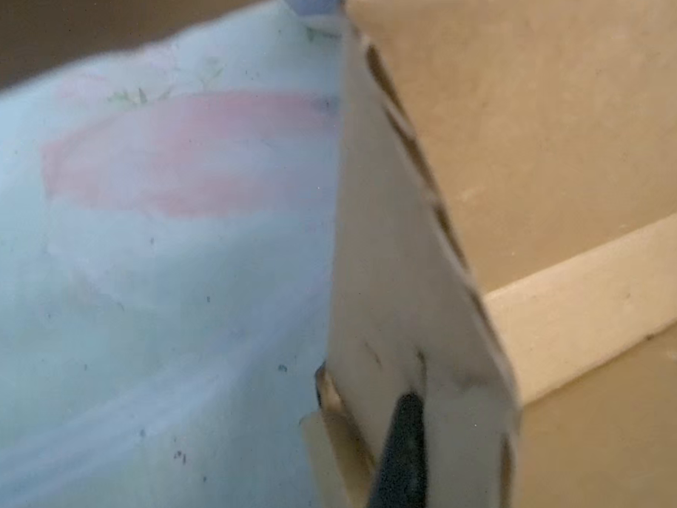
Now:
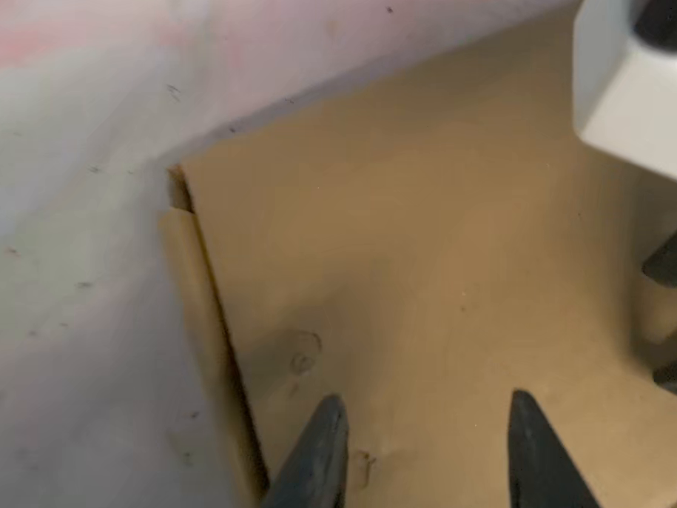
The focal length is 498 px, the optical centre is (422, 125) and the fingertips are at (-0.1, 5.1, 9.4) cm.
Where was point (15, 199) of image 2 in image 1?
[193, 383]
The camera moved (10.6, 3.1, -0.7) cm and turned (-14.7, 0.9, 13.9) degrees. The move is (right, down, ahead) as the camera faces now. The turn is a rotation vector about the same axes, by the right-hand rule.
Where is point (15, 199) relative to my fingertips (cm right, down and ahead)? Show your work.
Same point in image 1: (193, 383)
Lens distortion: small
Corrected for the turn = (193, 383) rotated by (14.7, -0.9, -13.9) degrees = (255, 281)
Parallax in x = 255 − 15 = 240 px
Pixels from centre = 255 − 422 = -167 px
Depth = (focal length × move right − pixels from centre × move ahead) ÷ parallax = (498 × 10.6 − (-167) × (-0.7)) ÷ 240 = (5278.8 − 116.9) ÷ 240 = 5161.9 ÷ 240 = 21.5 cm
Right of the camera ≈ -17.6 cm
Down from the camera ≈ 2.9 cm
From the fingertips = (right, down, depth) − fingertips = (-17.6, 2.9, 21.5) − (-0.1, 5.1, 9.4) = (-17.5, -2.2, 12.1) cm
Is that point where the fingertips would close? no
